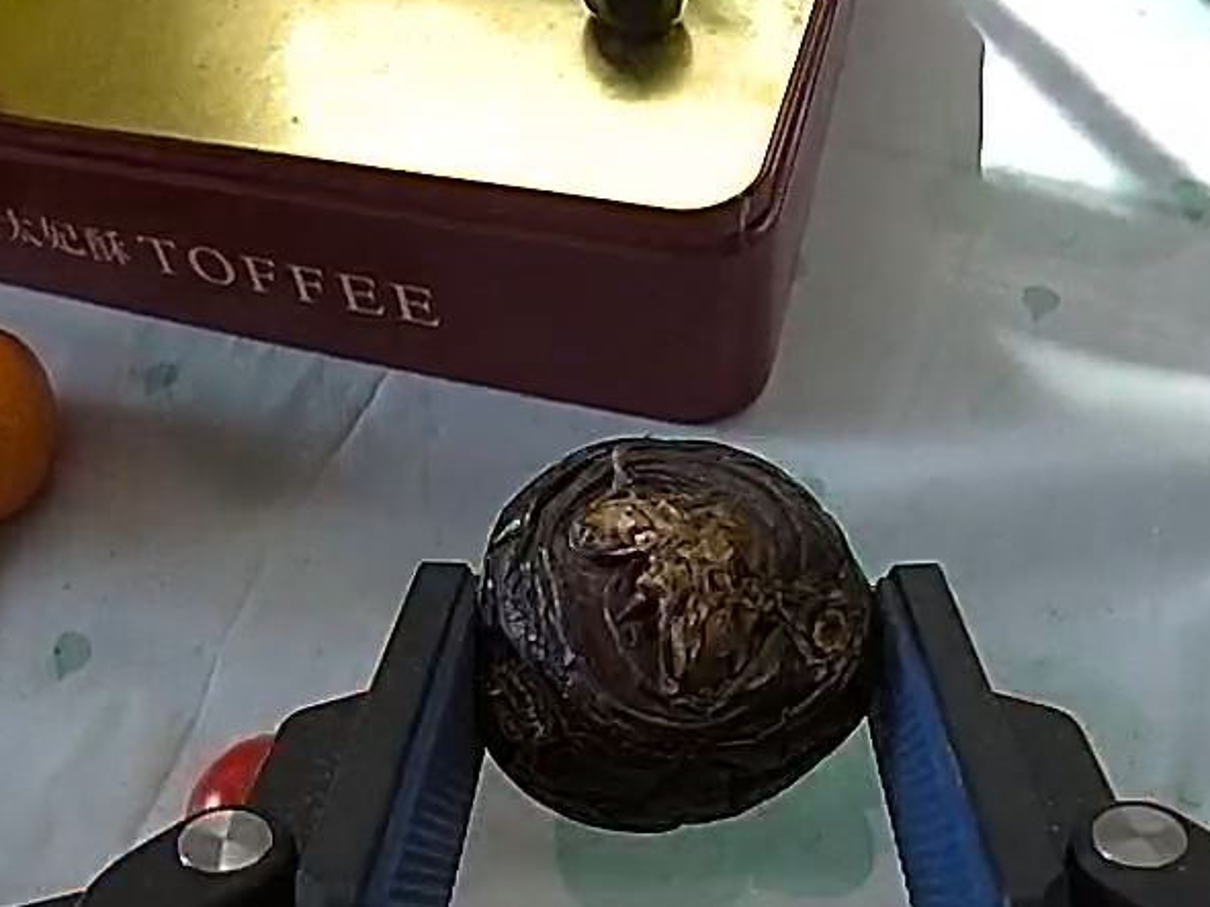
**I'm curious how wide the dark wrinkled fruit located at column 678, row 629 is. I need it in centimeters.**
3.5 cm

